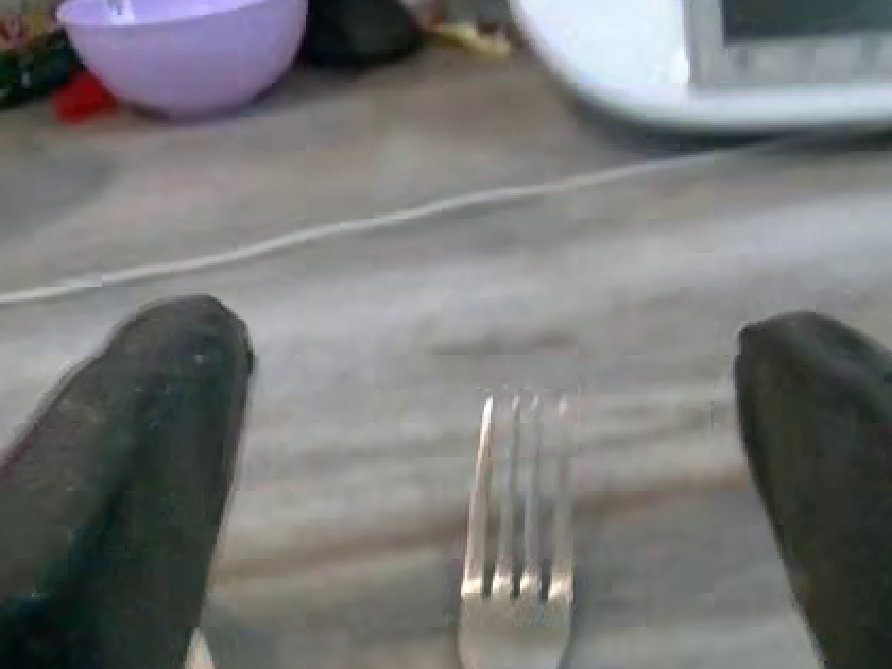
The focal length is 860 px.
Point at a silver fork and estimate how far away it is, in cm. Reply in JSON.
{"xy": [515, 612], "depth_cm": 17.7}
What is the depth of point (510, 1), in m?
0.37
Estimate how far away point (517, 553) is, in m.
0.19
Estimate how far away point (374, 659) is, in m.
0.17
